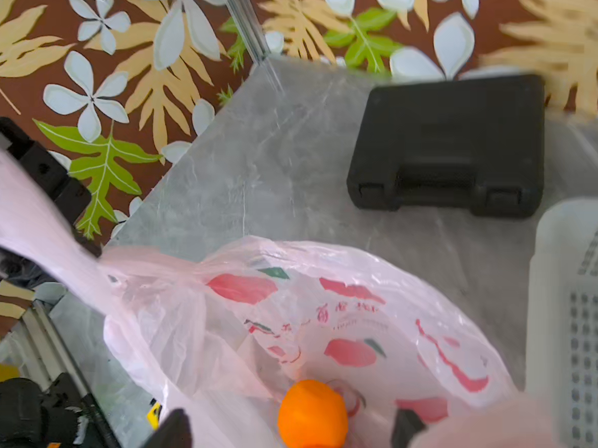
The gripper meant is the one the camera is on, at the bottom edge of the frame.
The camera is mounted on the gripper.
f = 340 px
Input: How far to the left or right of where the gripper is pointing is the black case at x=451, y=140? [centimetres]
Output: Right 21.0 cm
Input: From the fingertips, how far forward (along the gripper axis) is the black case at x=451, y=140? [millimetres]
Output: Around 391 mm
